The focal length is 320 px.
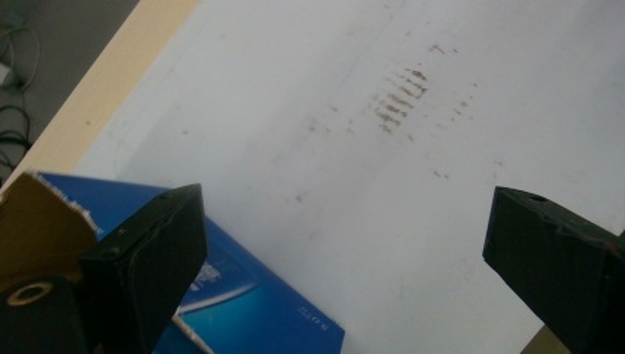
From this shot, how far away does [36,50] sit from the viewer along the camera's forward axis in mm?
1232

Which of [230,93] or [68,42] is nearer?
[230,93]

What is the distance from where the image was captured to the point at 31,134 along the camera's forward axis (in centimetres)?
121.3

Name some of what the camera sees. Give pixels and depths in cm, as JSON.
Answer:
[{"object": "blue box", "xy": [243, 303], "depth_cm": 24.1}]

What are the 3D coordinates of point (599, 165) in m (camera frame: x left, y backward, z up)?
(-0.270, -0.300, 0.011)

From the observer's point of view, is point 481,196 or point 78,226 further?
point 481,196

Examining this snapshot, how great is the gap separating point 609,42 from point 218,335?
42.4 centimetres

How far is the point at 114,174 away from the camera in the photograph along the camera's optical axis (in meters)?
0.385

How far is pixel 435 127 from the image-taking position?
0.327 m

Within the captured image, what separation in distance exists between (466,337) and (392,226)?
0.126 metres

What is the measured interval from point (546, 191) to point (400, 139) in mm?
146

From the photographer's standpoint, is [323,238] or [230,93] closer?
[323,238]

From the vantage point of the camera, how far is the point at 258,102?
1.183ft

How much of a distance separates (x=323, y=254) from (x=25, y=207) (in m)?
0.249

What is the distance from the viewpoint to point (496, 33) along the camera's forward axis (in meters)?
0.324

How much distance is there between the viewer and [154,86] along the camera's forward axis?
38.5 cm

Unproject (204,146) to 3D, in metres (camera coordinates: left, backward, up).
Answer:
(0.125, -0.367, 0.035)

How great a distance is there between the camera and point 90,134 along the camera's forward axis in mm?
404
